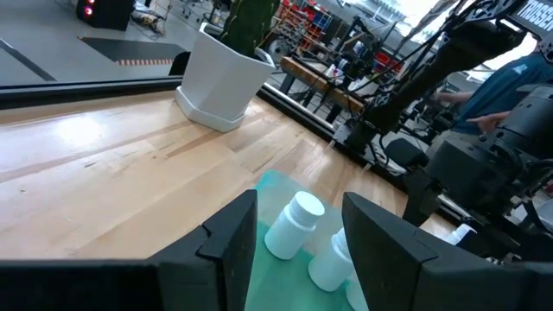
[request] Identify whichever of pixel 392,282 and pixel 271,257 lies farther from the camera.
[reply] pixel 271,257
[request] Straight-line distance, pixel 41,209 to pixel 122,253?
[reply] 7.7 cm
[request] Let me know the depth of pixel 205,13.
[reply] 505.1 cm
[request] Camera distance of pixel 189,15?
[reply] 506.3 cm
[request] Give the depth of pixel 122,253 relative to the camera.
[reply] 23.7 cm
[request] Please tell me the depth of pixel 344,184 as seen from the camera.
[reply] 57.6 cm
